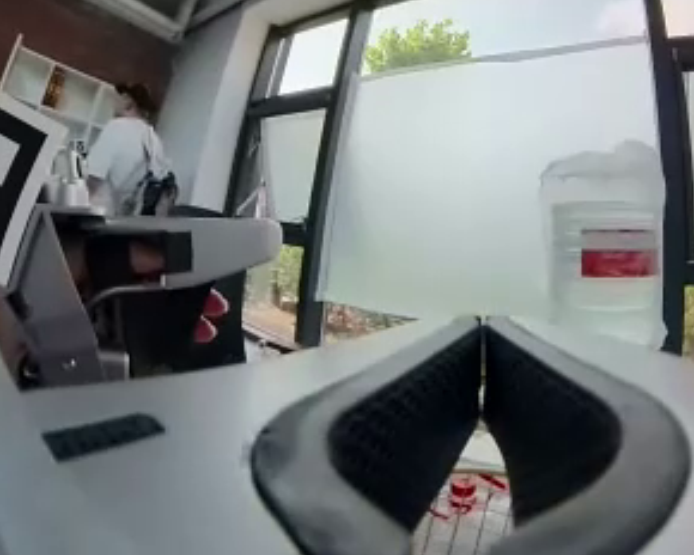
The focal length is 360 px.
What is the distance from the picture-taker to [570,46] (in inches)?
42.70

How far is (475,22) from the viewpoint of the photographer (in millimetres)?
1392

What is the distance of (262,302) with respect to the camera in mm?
2514

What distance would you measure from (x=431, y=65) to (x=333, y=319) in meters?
1.452

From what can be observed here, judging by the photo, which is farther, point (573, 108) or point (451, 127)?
point (451, 127)

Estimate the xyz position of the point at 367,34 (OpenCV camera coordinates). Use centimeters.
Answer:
(3.7, -143.7, 188.4)

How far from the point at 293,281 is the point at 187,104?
167.2cm

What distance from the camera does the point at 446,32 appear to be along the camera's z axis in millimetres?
1508

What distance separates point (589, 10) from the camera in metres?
0.994

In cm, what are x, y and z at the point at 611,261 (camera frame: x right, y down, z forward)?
(49.2, 0.3, 57.9)

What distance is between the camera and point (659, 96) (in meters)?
0.825

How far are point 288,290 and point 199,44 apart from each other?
2.196 meters

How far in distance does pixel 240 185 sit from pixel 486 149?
5.974 ft

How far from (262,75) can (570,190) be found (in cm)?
255.0

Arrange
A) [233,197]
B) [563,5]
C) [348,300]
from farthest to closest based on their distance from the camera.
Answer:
[233,197] > [348,300] > [563,5]

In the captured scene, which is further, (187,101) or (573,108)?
(187,101)

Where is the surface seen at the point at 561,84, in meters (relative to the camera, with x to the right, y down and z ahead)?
(0.858, -0.762, 1.144)

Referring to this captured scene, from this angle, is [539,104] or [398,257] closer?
[539,104]

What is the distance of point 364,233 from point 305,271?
0.382 m

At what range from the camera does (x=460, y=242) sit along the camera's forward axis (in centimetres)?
153.5

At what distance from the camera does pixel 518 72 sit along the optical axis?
1269mm

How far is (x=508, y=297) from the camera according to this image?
141.0cm

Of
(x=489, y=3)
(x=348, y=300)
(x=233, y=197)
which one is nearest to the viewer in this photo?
(x=489, y=3)
